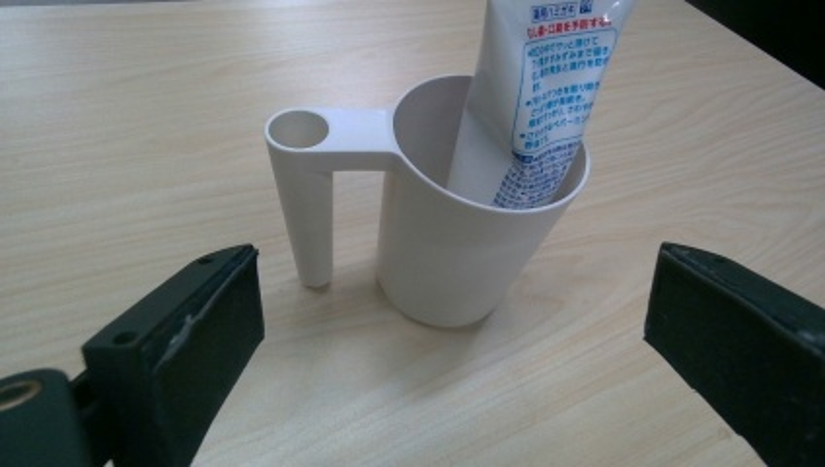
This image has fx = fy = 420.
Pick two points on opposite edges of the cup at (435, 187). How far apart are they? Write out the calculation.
Physical size ≈ 11.0 cm
Edge pixels: (414, 88), (464, 323)
Size in pixels = √((464 - 414)² + (323 - 88)²) = 240 px
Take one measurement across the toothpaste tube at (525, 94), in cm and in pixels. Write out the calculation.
Physical size ≈ 3.9 cm
Edge pixels: (471, 82), (589, 109)
Size in pixels = √((589 - 471)² + (109 - 82)²) = 121 px
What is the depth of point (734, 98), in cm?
39.9
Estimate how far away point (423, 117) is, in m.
0.181
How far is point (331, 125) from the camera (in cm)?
14.2
